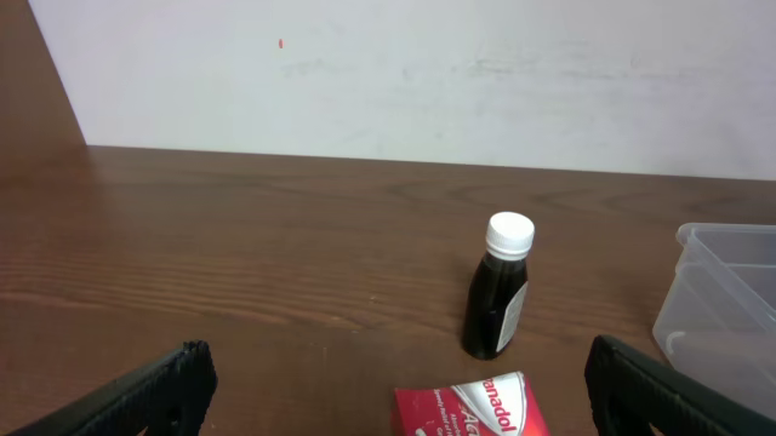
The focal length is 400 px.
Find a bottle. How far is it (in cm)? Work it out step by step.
Location: (500, 282)
Edge pixels: (473, 279), (526, 293)
Size in the image = √((526 − 473)² + (293 − 279)²) = 55 px
Physical size ≈ 3.8 cm
Depth = focal length × physical size / size in the image = 400 × 3.8 / 55 = 27.6 cm
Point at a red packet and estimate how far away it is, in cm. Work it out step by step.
Location: (486, 407)
Edge pixels: (397, 403), (536, 403)
Size in the image = 536 − 397 = 139 px
Physical size ≈ 8.3 cm
Depth = focal length × physical size / size in the image = 400 × 8.3 / 139 = 23.9 cm
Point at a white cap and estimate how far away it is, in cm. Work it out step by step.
Location: (511, 228)
Edge pixels: (504, 260), (514, 214)
Size in the image = √((514 − 504)² + (260 − 214)²) = 47 px
Physical size ≈ 3.2 cm
Depth = focal length × physical size / size in the image = 400 × 3.2 / 47 = 27.2 cm
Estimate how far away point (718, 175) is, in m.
0.57
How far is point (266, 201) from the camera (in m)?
0.51
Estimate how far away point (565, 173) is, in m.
0.59
